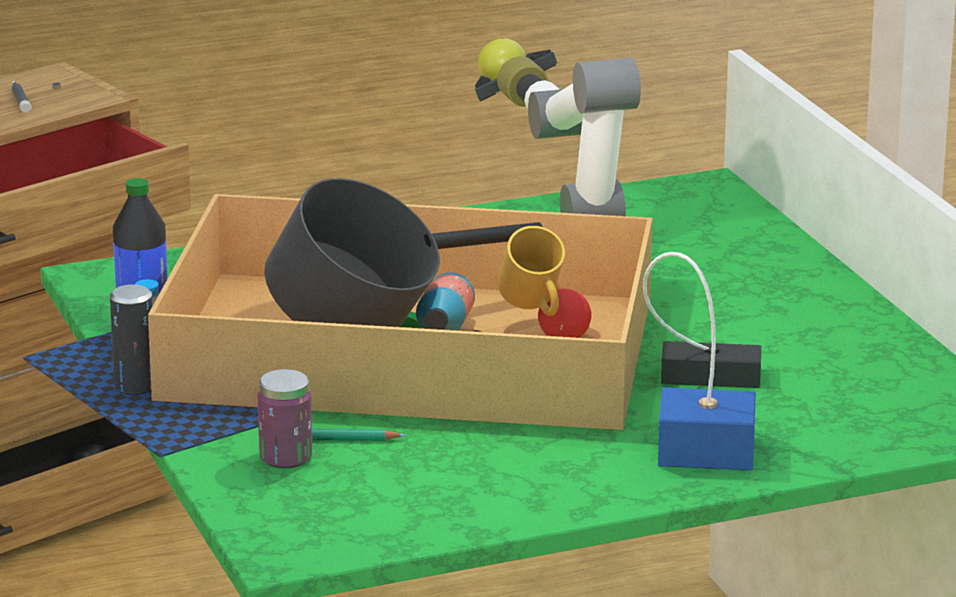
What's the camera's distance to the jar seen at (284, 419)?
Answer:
12.5ft
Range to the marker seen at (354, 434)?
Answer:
12.9ft
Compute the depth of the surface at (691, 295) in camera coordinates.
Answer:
14.2ft
